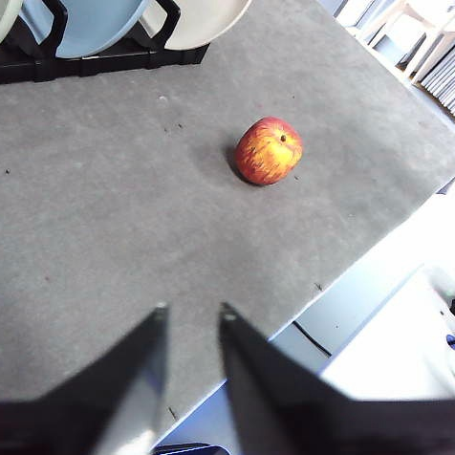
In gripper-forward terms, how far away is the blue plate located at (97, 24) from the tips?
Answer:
0.38 m
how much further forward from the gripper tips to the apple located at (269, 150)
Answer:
0.36 m
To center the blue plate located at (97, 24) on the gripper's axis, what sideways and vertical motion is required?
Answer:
0.10 m to the left and 0.11 m up
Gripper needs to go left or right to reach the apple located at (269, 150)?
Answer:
right
